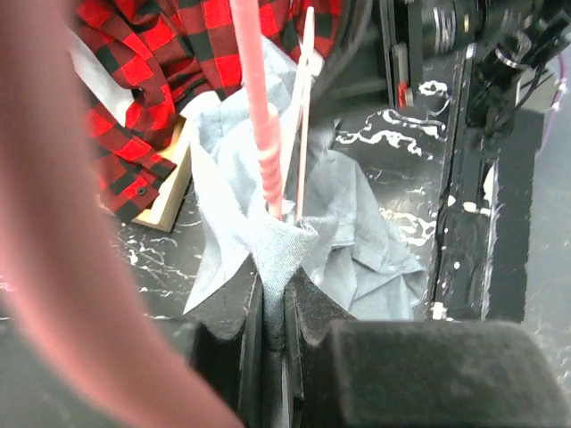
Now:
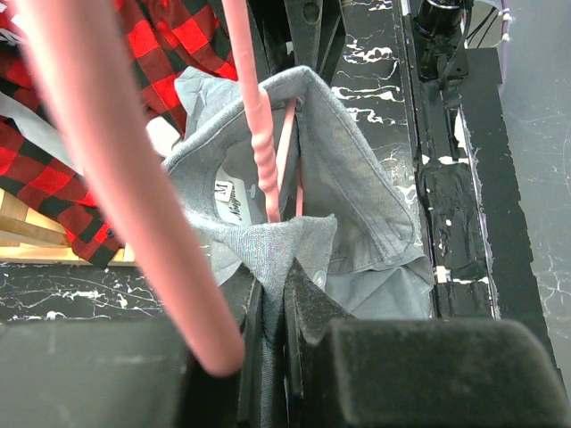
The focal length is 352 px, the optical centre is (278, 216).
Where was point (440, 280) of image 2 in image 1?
[435, 316]
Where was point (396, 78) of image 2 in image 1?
[444, 115]
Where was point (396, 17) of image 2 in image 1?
[459, 57]
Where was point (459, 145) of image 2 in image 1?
[485, 197]
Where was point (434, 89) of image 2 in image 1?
[477, 137]
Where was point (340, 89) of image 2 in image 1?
[389, 111]
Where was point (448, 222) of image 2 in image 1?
[456, 264]
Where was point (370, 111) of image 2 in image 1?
[412, 141]
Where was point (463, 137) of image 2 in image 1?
[491, 190]
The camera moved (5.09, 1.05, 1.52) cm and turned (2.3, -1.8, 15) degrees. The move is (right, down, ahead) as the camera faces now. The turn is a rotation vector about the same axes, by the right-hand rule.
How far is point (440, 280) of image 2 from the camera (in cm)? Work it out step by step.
Same point in image 1: (435, 316)
Lens distortion: small
With the camera's turn undone = (435, 316) rotated by (-2.3, 1.8, -15) degrees = (473, 286)
Disparity in x = 473 - 440 = 33 px
Pixels from centre = 473 - 278 = 195 px
Depth = (focal length * move right - pixels from centre * move ahead) / disparity = (352 * 5.09 - 195 * 1.52) / 33 = (1791.68 - 296.4) / 33 = 1495.28 / 33 = 45.3 cm
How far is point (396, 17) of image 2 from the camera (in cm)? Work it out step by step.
Same point in image 1: (459, 57)
Lens distortion: small
With the camera's turn undone = (459, 57) rotated by (-2.3, 1.8, -15) degrees = (424, 29)
Disparity in x = 424 - 396 = 28 px
Pixels from centre = 424 - 278 = 146 px
Depth = (focal length * move right - pixels from centre * move ahead) / disparity = (352 * 5.09 - 146 * 1.52) / 28 = (1791.68 - 221.92) / 28 = 1569.76 / 28 = 56.1 cm
